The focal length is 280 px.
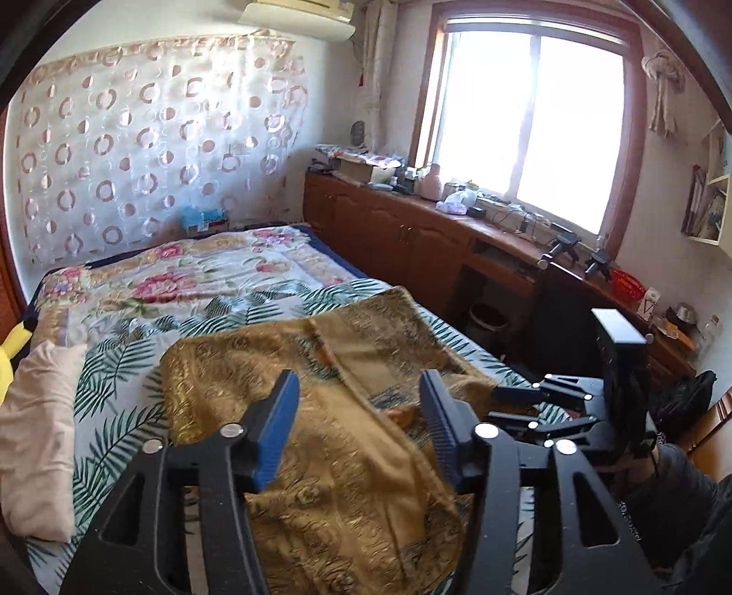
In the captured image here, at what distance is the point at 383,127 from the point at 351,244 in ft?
3.264

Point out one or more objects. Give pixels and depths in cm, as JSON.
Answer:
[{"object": "bed", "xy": [137, 284], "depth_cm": 85.1}]

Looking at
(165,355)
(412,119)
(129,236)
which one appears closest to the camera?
(165,355)

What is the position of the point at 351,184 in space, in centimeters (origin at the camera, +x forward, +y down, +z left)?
(174.8, -81.6, 4.6)

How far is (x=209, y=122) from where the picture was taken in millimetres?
1395

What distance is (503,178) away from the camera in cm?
147.3

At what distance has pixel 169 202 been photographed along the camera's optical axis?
1.506 metres

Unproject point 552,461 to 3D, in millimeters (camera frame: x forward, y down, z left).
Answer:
(58, 44, -55)

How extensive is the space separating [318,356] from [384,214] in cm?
144.2

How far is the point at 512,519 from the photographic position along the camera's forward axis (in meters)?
0.041

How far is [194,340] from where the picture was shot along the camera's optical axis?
0.969 feet

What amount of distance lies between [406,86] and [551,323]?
73.15 inches

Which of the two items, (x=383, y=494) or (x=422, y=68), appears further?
(x=422, y=68)

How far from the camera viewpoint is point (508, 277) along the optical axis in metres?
1.186

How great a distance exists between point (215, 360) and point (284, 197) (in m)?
2.049

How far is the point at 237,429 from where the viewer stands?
7.3cm

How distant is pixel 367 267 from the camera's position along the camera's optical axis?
183.7 cm

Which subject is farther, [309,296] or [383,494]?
[309,296]
